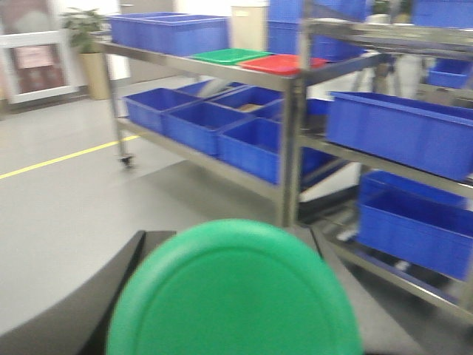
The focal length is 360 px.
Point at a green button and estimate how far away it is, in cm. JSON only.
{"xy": [233, 296], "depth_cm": 7.0}
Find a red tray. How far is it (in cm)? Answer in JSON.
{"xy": [282, 64], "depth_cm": 144.3}
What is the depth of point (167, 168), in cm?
266.2
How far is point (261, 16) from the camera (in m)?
1.847
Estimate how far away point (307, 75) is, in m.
1.291
